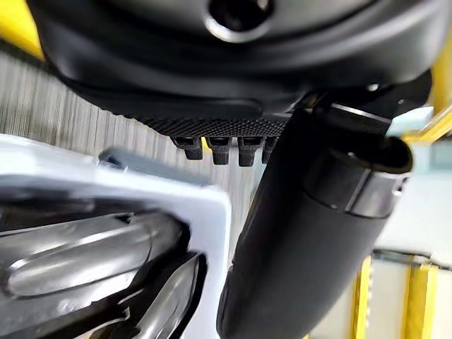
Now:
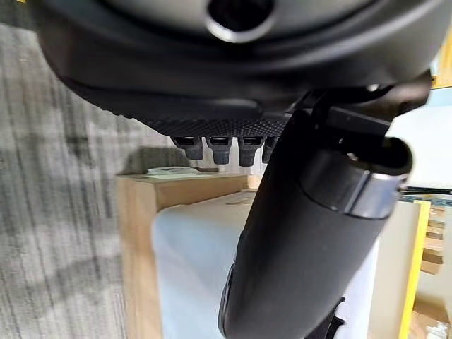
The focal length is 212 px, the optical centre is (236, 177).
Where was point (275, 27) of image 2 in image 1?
on the gripper
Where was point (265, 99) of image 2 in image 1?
on the gripper
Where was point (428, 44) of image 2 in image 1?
on the gripper
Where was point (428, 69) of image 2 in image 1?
on the gripper
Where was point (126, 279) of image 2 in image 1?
out of view
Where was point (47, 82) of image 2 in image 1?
out of view
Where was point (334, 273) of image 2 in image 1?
on the gripper
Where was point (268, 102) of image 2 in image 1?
on the gripper
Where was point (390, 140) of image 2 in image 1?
on the gripper
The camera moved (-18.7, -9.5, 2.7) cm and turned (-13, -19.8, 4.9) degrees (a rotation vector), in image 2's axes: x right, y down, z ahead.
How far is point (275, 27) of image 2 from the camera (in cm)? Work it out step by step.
Same point in image 1: it moves with the camera, so can't triangulate
Depth ≈ 4.2 cm
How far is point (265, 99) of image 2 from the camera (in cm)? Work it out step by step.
Same point in image 1: it moves with the camera, so can't triangulate
Depth ≈ 5.7 cm
